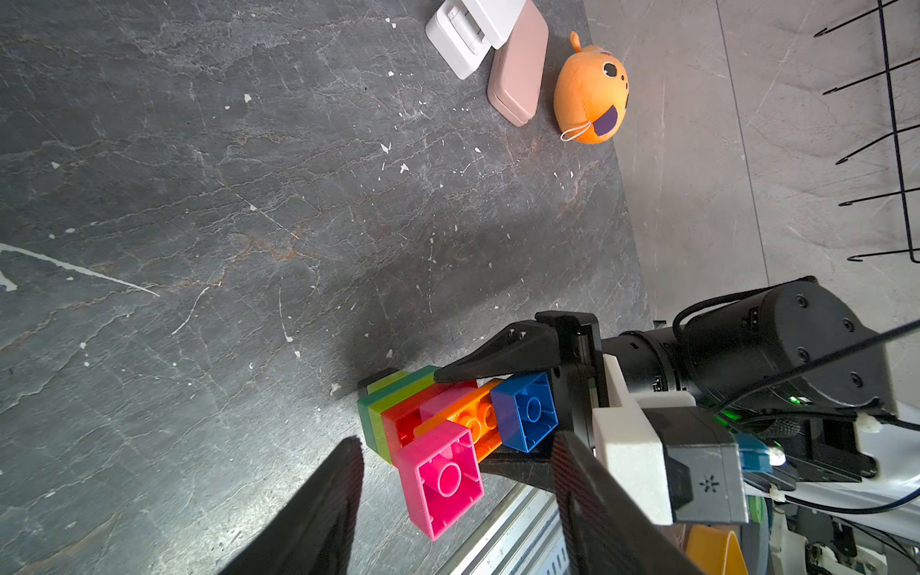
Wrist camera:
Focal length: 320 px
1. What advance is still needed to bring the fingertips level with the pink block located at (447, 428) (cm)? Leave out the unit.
4.5
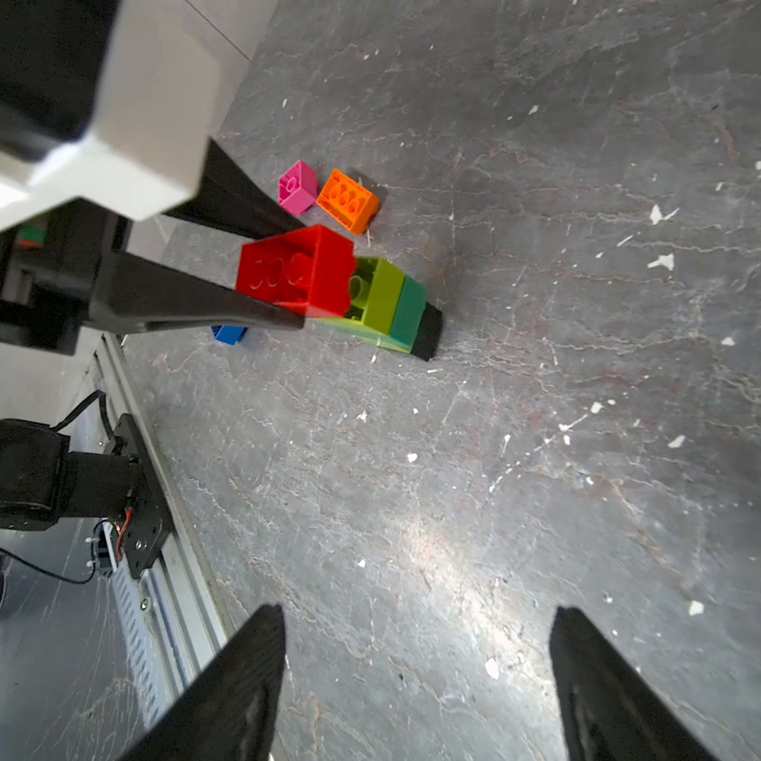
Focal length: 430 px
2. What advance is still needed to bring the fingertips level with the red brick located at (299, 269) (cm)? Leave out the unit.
12.3
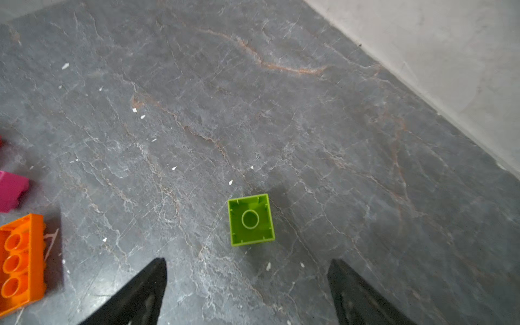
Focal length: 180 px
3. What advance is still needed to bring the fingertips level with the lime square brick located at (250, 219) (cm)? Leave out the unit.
4.4
